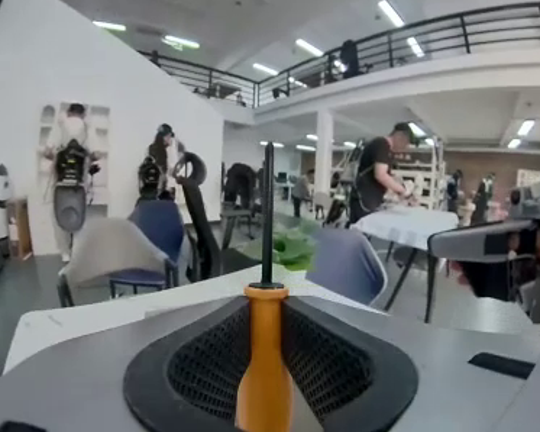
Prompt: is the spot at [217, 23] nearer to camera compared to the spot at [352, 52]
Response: No.

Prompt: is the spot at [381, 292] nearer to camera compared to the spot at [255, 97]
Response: Yes.

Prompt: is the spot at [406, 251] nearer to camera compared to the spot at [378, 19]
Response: Yes.

